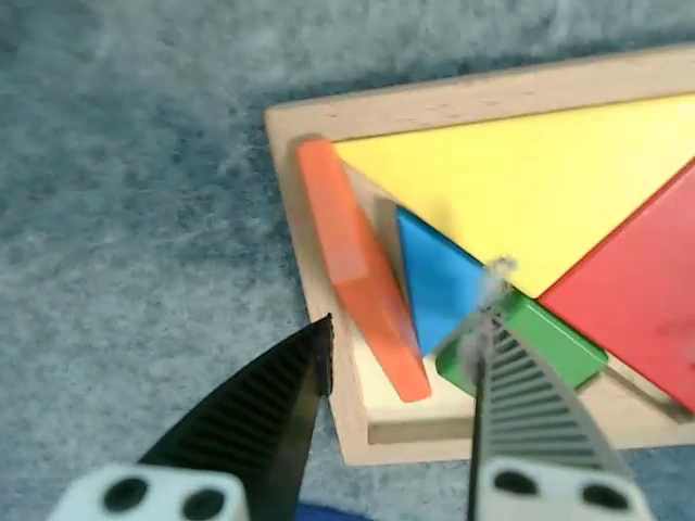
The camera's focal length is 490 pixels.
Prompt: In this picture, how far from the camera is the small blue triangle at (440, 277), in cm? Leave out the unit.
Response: 13.1

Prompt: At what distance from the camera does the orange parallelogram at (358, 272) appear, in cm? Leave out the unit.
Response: 11.2

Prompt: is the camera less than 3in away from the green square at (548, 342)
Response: No.

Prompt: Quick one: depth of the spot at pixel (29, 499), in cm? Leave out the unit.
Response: 20.2

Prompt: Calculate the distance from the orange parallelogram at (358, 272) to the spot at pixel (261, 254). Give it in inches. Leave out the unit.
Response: 1.6

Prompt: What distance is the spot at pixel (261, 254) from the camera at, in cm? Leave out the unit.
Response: 14.2

